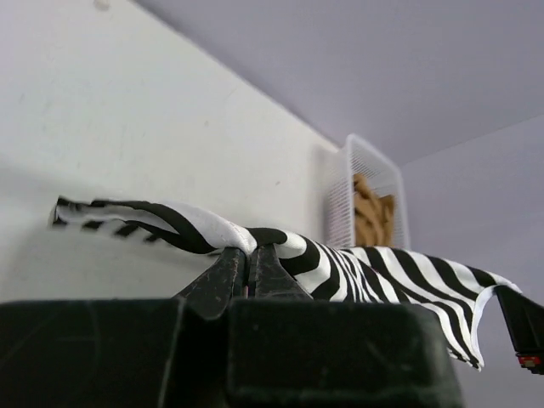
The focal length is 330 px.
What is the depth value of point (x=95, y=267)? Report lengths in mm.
approx. 458 millimetres
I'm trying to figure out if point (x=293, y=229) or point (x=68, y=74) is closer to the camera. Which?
point (x=68, y=74)
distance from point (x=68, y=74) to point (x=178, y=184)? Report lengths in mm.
approx. 233 millimetres
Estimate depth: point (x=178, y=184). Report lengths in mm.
approx. 581 millimetres
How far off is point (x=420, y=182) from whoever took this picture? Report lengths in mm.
approx. 982 millimetres
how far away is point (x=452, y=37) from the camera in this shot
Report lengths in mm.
approx. 641 millimetres
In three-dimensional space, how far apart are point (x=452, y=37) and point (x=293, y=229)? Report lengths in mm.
approx. 496 millimetres
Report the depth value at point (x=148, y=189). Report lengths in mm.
approx. 541 millimetres
